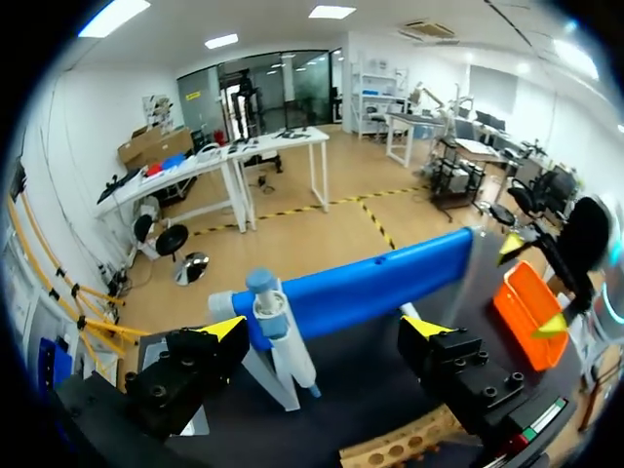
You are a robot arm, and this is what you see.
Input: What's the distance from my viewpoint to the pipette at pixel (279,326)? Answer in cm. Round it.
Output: Maybe 13 centimeters.
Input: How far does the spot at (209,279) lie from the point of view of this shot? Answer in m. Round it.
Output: Its depth is about 1.47 meters.
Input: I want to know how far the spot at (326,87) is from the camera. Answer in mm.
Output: It's about 4384 millimeters away.
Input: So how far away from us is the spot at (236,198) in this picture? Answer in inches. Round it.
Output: Roughly 64 inches from the viewpoint.
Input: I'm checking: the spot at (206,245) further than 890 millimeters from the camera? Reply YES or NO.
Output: YES
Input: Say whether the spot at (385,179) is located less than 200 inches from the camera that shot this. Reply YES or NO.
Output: YES
